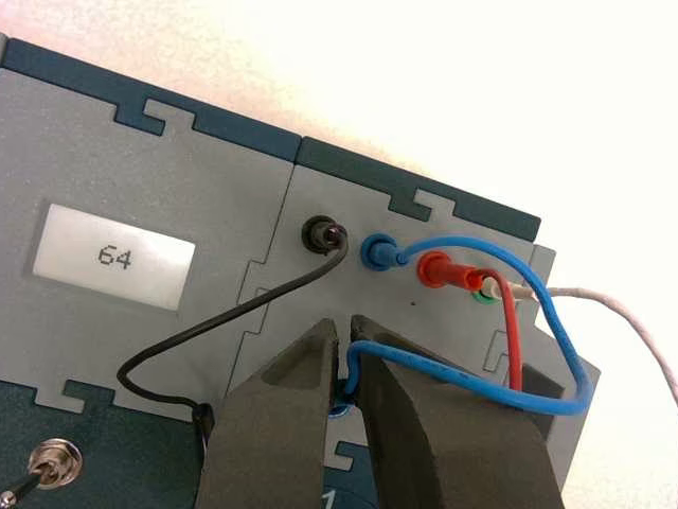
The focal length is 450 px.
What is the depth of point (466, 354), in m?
0.18
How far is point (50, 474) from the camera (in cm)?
15.0
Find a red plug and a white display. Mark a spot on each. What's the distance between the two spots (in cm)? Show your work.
Red plug: at (440, 273), depth ≈ 16.5 cm
White display: at (103, 255), depth ≈ 15.5 cm
Gap across the image ≈ 11.9 cm
Depth gap = 16.5 − 15.5 = 1.0 cm
Distance = √(gap across the image² + depth gap²) = √(11.9² + 1.0²) = 11.9 cm
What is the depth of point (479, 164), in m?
0.24
